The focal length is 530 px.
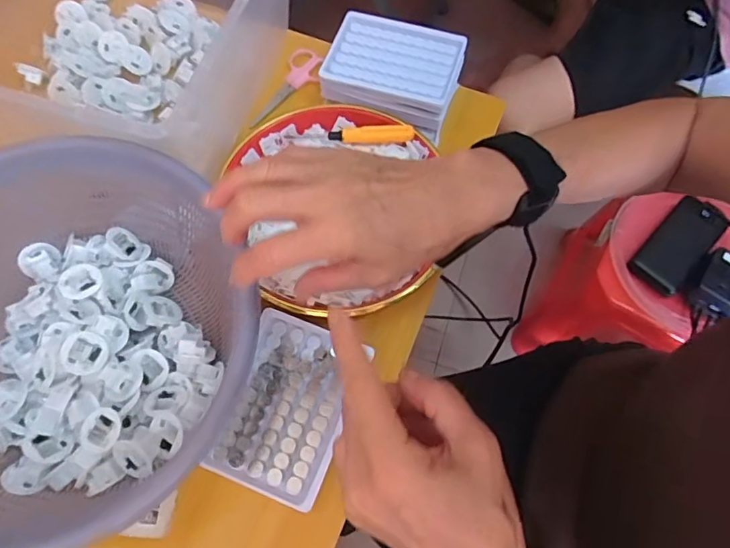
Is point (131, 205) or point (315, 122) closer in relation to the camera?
point (131, 205)

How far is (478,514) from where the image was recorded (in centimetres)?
23.1

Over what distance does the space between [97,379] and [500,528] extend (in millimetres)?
319

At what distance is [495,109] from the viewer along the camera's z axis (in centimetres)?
59.8

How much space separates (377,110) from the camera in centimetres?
53.5

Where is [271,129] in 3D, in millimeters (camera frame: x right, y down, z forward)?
(-92, -142, 524)

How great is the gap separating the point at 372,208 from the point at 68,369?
0.283 metres

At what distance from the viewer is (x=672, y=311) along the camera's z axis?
27.93 inches

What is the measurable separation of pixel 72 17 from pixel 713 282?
0.832 meters

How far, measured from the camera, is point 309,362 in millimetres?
421

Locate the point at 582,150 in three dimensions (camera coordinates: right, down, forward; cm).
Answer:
(13.5, -7.7, 33.0)

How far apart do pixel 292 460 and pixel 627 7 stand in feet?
2.565

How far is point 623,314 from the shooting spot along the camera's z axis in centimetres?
73.6

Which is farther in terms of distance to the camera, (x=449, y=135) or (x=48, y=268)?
(x=449, y=135)

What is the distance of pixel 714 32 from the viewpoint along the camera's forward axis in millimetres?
775

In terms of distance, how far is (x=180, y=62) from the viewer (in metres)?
0.574

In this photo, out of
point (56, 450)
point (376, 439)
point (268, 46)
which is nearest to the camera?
point (376, 439)

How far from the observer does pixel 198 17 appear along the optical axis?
58.9cm

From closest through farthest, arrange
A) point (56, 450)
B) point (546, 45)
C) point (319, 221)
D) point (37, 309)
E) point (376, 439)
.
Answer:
point (376, 439), point (319, 221), point (56, 450), point (37, 309), point (546, 45)

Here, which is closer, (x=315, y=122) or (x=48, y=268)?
(x=48, y=268)

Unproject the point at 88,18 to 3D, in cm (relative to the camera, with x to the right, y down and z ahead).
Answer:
(-30.4, -28.1, 58.4)

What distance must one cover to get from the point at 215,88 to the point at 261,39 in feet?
0.299

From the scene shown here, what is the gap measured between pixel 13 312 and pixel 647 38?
0.883 metres
